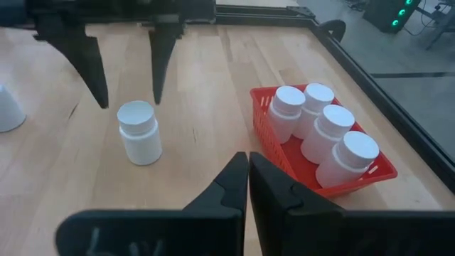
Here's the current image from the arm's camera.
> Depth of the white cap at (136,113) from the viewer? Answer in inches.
About 9 in from the camera.
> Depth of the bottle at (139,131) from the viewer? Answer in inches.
About 9 in from the camera.
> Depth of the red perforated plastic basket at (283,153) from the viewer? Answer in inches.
About 9 in from the camera.
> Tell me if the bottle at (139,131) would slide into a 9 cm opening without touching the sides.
Yes.
